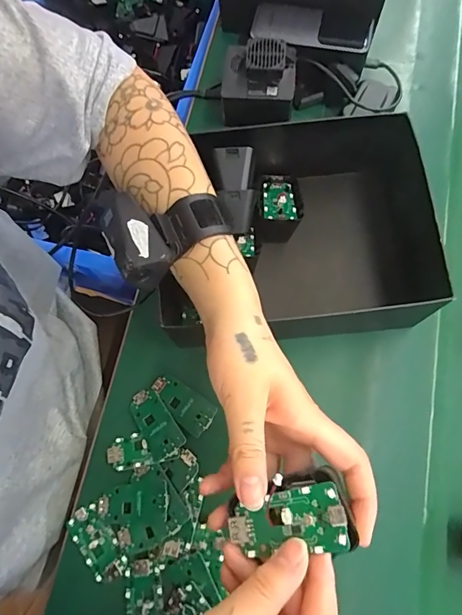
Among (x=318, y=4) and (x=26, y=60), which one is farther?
(x=318, y=4)

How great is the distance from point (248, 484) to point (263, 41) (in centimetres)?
43.5

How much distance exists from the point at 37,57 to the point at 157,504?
0.338 m

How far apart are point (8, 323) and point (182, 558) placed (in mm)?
233

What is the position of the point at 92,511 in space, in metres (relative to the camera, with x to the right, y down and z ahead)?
(-0.122, 0.179, 0.359)

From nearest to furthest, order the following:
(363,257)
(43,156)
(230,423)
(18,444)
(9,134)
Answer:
(230,423) < (9,134) < (43,156) < (18,444) < (363,257)

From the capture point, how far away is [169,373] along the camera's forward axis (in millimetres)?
390

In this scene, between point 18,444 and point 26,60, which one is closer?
point 26,60

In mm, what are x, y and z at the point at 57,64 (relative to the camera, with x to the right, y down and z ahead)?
(-109, -152, 256)

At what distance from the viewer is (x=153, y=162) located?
29.4 centimetres

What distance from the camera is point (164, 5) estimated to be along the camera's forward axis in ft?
2.430

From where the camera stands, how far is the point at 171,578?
0.339 metres

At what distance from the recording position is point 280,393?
240mm

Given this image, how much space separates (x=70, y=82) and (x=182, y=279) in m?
0.147

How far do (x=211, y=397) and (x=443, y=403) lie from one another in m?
0.221

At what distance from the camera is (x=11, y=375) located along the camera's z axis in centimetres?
27.8

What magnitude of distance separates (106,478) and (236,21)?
541 millimetres

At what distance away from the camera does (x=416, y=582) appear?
0.351 meters

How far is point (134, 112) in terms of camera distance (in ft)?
0.971

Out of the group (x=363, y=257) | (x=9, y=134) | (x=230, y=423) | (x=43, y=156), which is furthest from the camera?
(x=363, y=257)

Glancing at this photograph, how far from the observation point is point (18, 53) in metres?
0.241

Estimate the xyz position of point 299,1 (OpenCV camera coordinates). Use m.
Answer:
(0.076, -0.339, 0.454)

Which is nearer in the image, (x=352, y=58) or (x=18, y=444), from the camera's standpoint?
(x=18, y=444)
